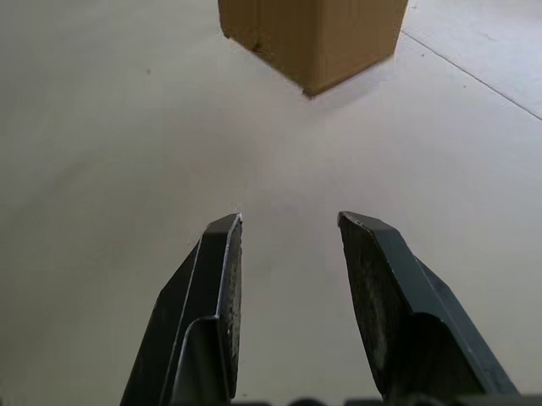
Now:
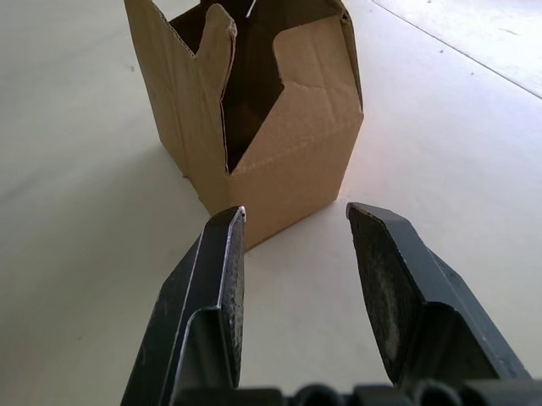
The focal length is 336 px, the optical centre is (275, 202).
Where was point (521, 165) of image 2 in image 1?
[489, 161]
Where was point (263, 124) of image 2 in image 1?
moved
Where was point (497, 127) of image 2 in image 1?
[470, 127]
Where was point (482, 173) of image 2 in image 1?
[454, 169]
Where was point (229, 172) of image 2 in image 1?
moved
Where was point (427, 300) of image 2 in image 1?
on the gripper
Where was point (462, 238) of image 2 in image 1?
[434, 226]
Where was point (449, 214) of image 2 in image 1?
[423, 205]
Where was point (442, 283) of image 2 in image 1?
on the gripper
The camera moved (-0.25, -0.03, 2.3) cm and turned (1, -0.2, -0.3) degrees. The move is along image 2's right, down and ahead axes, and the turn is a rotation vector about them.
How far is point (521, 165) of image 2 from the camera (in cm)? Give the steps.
Same point in image 1: (489, 161)
Lens distortion: small
Corrected for the turn = (489, 161) rotated by (-1, 0.2, 0.3) degrees = (490, 168)
Disparity in x = 490 - 521 = -31 px
Pixels from centre = 490 - 275 = 215 px
Depth = (focal length * move right - pixels from centre * move ahead) / disparity = (336 * (-0.25) - 215 * 2.3) / (-31) = (-84 - 494.5) / (-31) = -578.5 / (-31) = 18.7 cm
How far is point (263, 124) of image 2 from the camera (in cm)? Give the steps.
Same point in image 1: it moved, so can't triangulate
Depth ~ 12.6 cm
